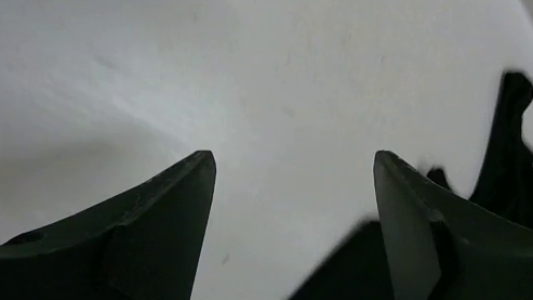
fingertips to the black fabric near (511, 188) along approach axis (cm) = 15.4
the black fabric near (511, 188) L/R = right
